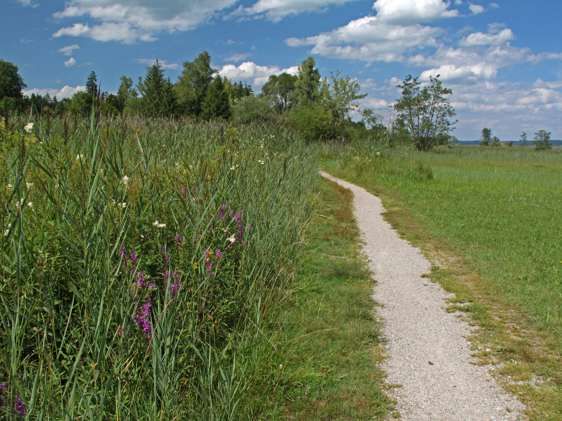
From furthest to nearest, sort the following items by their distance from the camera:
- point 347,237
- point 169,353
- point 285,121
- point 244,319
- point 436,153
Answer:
point 436,153 > point 285,121 > point 347,237 > point 244,319 > point 169,353

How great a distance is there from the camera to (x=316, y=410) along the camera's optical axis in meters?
2.33

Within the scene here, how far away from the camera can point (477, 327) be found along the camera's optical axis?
137 inches

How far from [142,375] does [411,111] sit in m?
33.6

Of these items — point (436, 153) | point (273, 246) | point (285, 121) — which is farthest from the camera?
point (436, 153)

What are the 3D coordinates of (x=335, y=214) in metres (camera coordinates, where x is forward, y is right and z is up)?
(7.96, 1.25, -0.10)

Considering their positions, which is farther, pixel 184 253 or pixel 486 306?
pixel 486 306

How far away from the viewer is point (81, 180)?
1889 millimetres

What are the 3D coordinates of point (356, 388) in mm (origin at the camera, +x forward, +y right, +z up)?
(2551, 557, -1305)

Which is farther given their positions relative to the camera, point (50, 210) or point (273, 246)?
point (273, 246)

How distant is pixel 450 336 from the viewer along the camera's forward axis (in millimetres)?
3303

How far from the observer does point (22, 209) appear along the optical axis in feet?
6.32

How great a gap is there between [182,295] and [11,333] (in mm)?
906

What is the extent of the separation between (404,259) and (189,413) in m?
4.23

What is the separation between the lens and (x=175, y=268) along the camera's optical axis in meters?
2.25

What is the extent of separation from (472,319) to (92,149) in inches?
148

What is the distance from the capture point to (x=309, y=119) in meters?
27.7

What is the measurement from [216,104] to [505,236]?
4124cm

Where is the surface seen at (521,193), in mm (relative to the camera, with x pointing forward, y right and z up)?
(11074, 7679, 554)

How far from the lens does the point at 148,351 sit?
187 centimetres

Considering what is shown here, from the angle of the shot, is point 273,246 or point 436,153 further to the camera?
point 436,153

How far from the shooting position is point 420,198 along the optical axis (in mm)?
9869

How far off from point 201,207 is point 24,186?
1090mm
